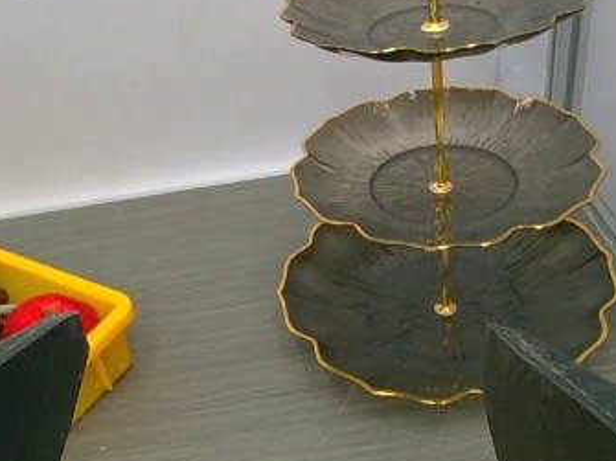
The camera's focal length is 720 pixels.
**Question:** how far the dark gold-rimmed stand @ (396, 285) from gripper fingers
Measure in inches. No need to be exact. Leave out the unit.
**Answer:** 17

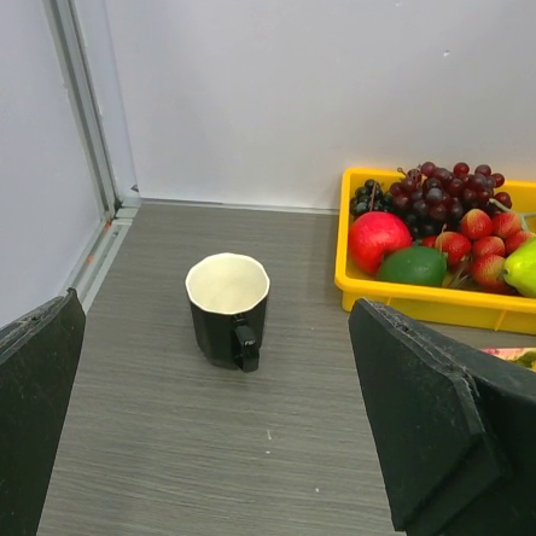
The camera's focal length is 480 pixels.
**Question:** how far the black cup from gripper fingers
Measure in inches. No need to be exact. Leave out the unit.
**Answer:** 14

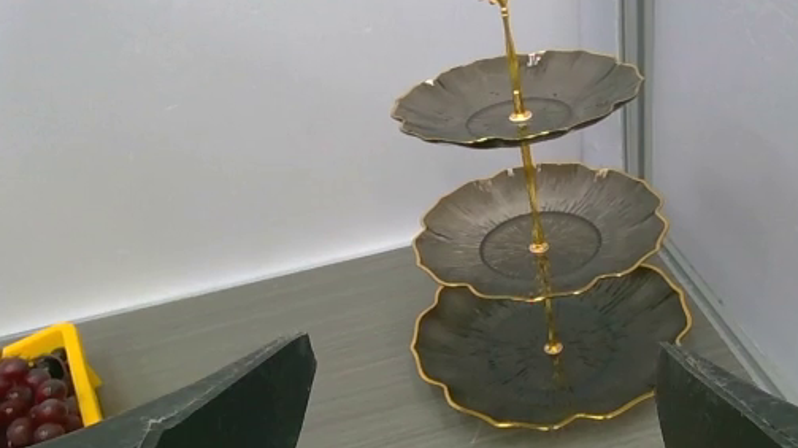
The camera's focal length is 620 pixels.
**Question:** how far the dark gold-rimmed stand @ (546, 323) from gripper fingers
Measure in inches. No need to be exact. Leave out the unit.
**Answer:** 18

